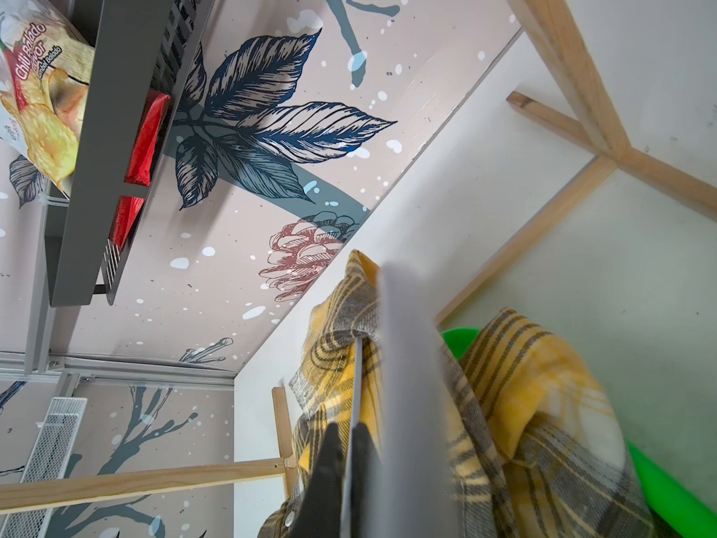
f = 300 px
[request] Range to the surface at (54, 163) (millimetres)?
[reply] 263 mm
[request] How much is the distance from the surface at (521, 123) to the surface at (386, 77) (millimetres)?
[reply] 197 mm
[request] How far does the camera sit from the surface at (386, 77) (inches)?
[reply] 17.4 in
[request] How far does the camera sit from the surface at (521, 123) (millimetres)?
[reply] 364 mm
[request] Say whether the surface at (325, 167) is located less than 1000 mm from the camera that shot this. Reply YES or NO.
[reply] YES
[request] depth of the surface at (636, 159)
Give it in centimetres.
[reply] 25.4 cm
